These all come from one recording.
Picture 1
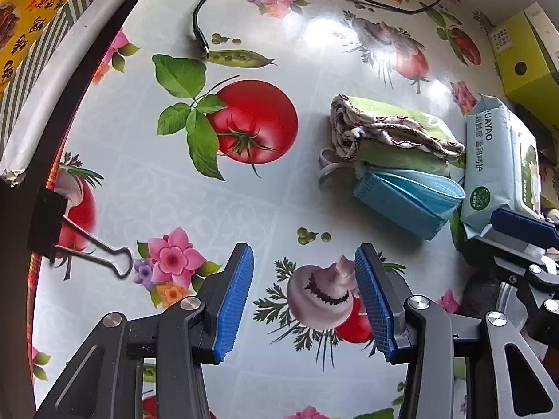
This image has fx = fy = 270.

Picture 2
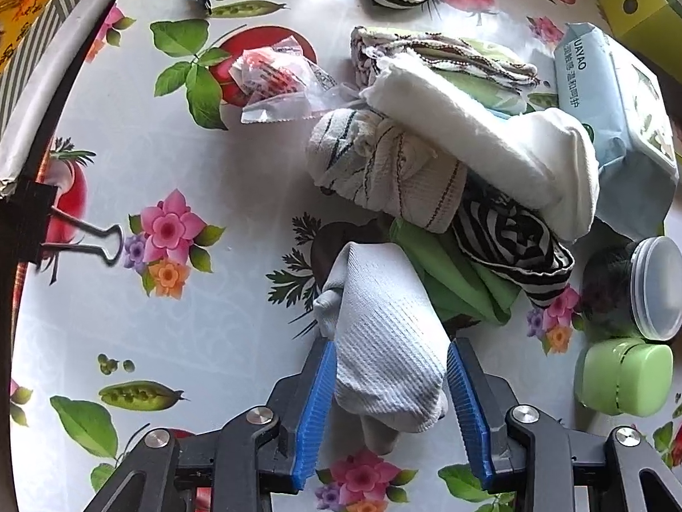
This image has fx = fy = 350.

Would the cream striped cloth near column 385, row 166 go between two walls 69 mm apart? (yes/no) Yes.
